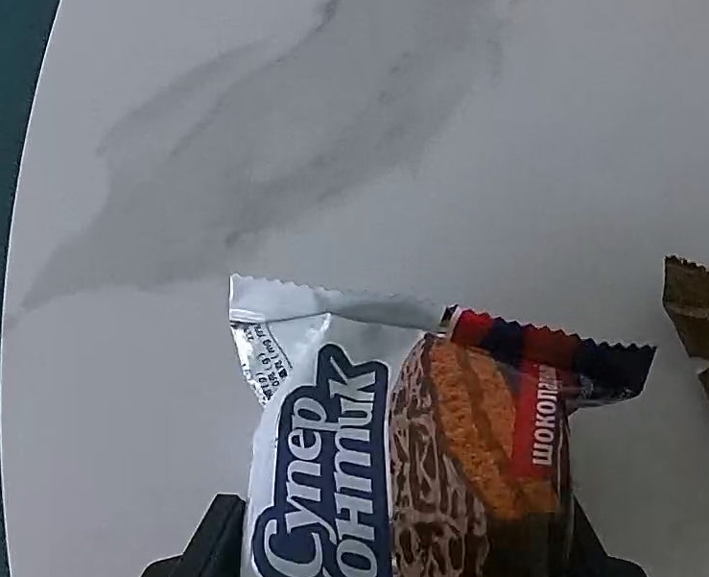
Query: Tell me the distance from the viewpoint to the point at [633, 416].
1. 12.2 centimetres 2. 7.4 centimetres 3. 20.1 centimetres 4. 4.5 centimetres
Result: 1. 12.2 centimetres
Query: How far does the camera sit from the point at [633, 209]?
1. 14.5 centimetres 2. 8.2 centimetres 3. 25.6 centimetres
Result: 1. 14.5 centimetres
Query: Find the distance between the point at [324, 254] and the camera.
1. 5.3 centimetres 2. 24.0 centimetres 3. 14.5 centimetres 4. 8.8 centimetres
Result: 3. 14.5 centimetres
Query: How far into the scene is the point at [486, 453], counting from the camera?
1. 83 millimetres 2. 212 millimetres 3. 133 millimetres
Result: 1. 83 millimetres
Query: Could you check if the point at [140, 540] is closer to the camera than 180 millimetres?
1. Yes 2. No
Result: 1. Yes
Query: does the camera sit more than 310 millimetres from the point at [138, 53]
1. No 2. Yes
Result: 1. No
